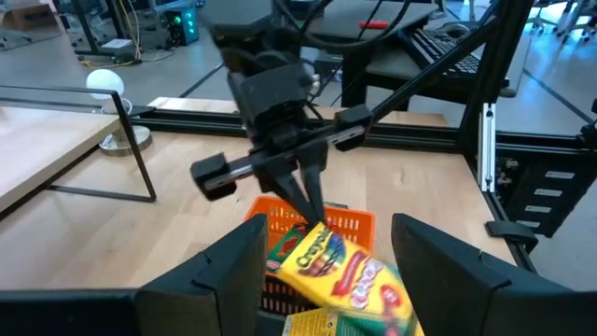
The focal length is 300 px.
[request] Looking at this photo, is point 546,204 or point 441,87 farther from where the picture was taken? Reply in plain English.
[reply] I think point 441,87.
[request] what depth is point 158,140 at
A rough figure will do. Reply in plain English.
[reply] Looks like 65 cm.
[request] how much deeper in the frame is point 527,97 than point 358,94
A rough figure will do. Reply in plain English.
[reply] 169 cm, approximately.
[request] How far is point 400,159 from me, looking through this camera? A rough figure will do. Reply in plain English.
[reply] It's roughly 58 cm from the lens.
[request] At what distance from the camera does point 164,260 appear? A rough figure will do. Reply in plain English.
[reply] The camera is 39 cm from point 164,260.
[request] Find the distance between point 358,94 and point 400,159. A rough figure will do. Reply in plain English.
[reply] Roughly 37 cm.
